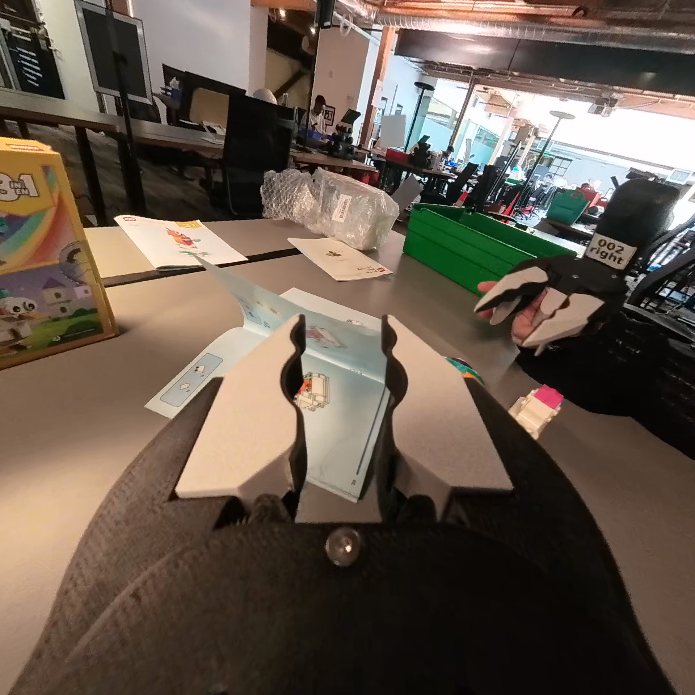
Input: Which one's further back, the point at x=338, y=329 or the point at x=392, y=196?
Output: the point at x=392, y=196
Input: Is it the case that the point at x=5, y=594 lies farther from the camera than the point at x=433, y=297? Return a boolean.
Output: false
Input: Which one is less deep in the scene, the point at x=627, y=57 or the point at x=161, y=330?
Output: the point at x=161, y=330
Input: depth from camera for the point at x=330, y=292
Output: 43.3 cm
